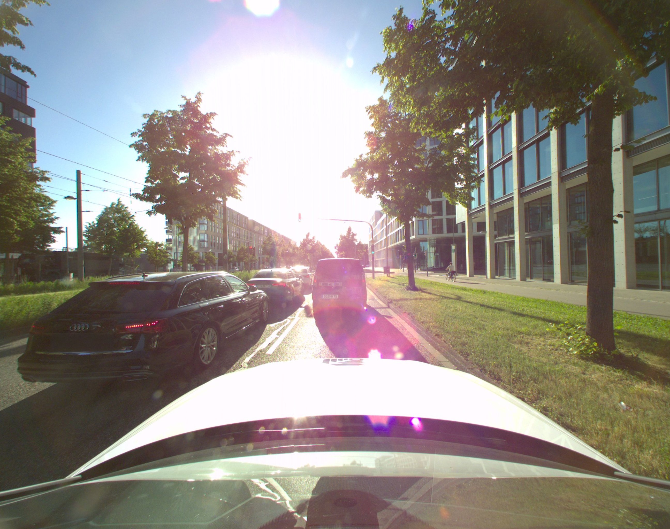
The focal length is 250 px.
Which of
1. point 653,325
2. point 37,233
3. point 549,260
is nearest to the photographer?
point 653,325

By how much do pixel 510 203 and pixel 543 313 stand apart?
1954cm

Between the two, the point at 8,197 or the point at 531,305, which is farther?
the point at 8,197

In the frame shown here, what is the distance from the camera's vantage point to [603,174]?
144 inches

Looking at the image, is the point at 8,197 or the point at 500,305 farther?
the point at 8,197

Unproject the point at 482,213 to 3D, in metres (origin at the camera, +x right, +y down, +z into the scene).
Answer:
(15.22, -5.23, 26.70)

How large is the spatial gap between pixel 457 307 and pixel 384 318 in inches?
100

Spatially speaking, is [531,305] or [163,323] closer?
[163,323]

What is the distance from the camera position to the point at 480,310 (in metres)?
7.47

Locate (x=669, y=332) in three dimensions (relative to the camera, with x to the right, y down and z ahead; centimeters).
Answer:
(669, 139, 509)

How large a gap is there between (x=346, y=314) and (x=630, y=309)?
9.00 m

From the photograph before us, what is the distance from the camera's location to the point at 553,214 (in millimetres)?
16960

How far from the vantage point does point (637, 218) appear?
13.8m

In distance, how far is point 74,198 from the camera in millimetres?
19195

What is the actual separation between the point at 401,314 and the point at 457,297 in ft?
13.6

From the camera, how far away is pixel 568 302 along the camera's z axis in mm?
9651

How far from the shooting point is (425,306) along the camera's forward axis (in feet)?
26.1

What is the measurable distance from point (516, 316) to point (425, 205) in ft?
26.9

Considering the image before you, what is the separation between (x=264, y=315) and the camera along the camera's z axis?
21.1 ft

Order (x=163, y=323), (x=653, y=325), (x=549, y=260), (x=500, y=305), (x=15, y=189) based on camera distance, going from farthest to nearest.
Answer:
1. (x=549, y=260)
2. (x=15, y=189)
3. (x=500, y=305)
4. (x=653, y=325)
5. (x=163, y=323)

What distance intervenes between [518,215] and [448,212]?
94.7 ft

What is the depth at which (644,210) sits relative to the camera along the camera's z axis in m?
13.9

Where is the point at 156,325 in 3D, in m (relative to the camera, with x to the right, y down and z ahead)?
(-2.21, 0.74, 3.02)
